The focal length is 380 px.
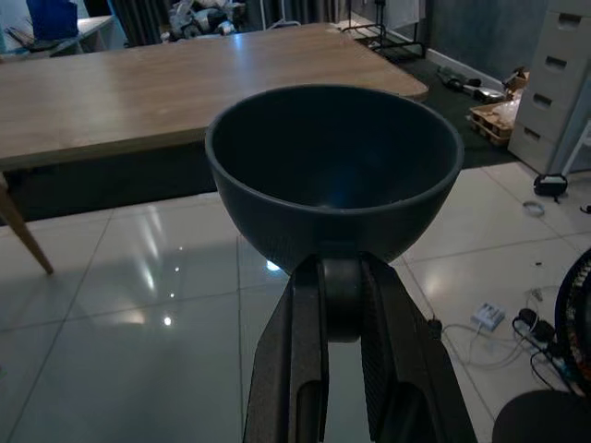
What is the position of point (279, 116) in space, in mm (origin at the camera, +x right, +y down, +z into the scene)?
(-6, -43, 154)

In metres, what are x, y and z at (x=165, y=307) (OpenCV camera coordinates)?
(-0.367, 0.249, 1.084)

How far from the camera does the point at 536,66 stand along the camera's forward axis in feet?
4.522

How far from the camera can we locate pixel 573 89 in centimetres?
123.7

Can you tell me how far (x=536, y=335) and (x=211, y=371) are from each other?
0.792 m

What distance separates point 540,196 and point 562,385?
0.741m

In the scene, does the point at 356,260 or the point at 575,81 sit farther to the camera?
the point at 575,81

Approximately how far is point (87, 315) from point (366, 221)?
3.919 feet

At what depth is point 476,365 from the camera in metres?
0.884

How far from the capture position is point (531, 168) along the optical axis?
4.848 feet

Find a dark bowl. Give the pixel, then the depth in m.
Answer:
(331, 167), 0.171 m

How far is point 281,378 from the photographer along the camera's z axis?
0.216 feet

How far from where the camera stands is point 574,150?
130.2 cm

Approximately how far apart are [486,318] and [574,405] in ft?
0.807

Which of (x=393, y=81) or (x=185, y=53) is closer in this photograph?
(x=393, y=81)

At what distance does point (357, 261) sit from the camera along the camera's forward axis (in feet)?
0.316

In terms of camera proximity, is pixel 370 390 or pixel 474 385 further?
pixel 474 385

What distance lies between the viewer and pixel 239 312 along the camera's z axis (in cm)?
104.9
